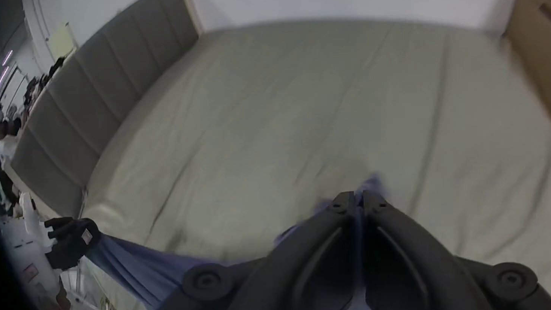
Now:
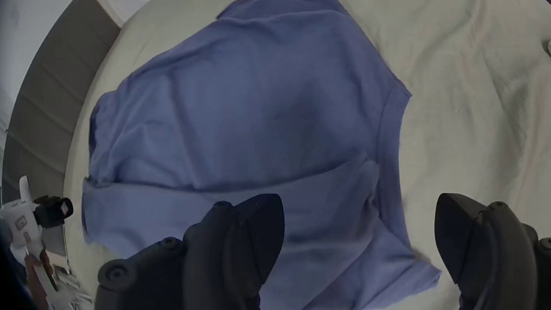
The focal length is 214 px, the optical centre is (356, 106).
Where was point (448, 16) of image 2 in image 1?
[510, 227]
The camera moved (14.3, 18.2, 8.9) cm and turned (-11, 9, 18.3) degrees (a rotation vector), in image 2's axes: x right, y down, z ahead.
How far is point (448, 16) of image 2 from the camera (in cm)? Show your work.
In image 1: (510, 227)
Lens distortion: too large to triangulate
Depth by eye ≈ 24.8 cm
